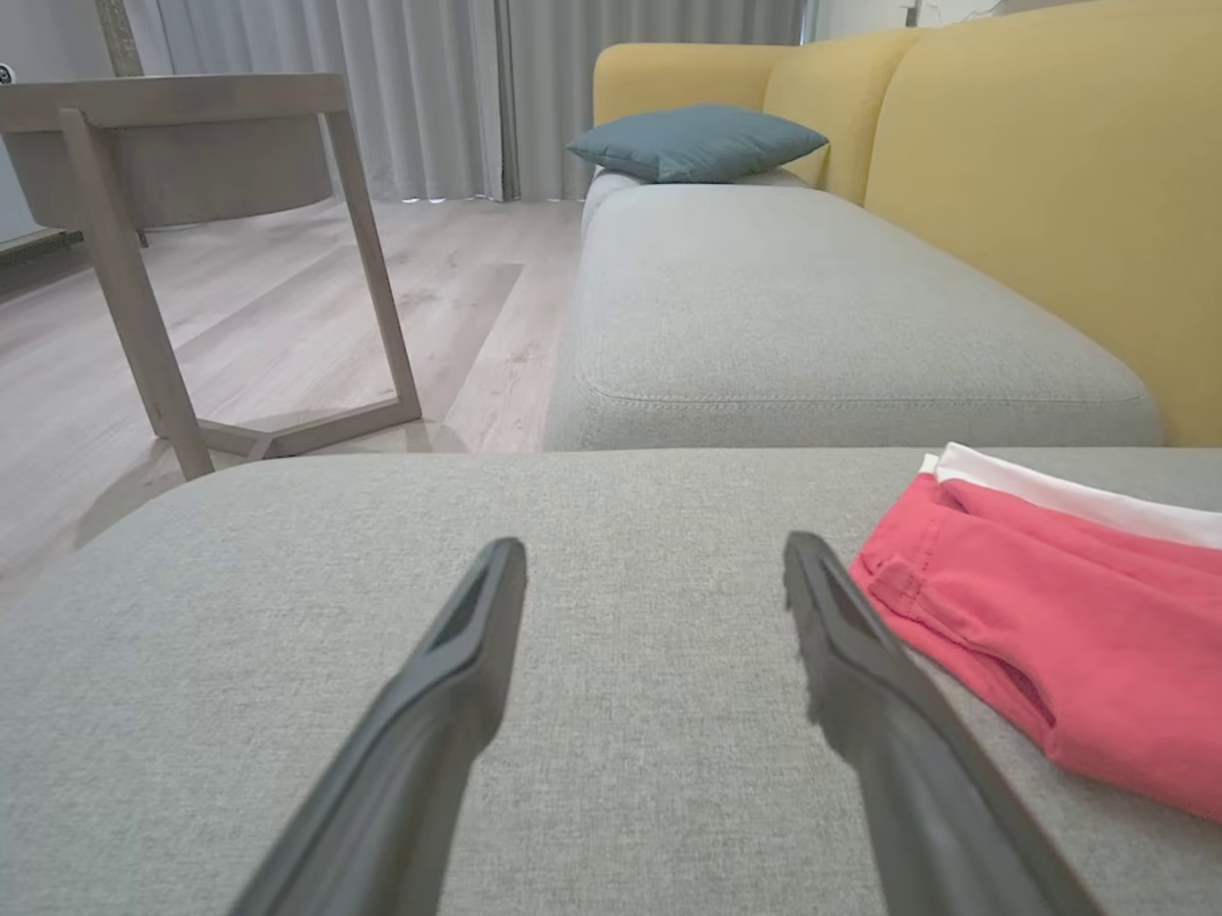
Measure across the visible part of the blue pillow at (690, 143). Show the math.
Real size: about 64.2 cm
Opposite edges: (571, 143), (826, 143)
Apparent size = 826 - 571 = 255 px
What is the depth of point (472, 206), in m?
3.223
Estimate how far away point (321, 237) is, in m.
2.621
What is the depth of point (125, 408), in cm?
127.6
